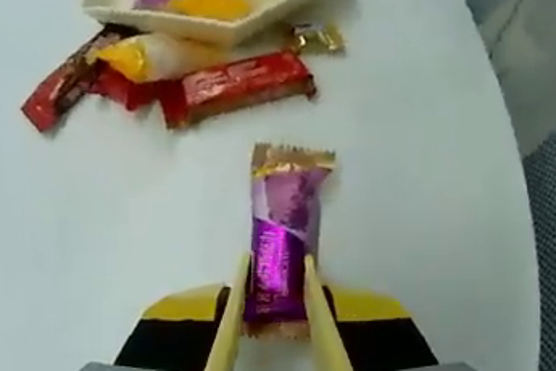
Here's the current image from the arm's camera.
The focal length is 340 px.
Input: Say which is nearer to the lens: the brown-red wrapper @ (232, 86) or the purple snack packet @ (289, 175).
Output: The purple snack packet.
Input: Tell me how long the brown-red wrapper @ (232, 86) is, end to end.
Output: Around 86 millimetres.
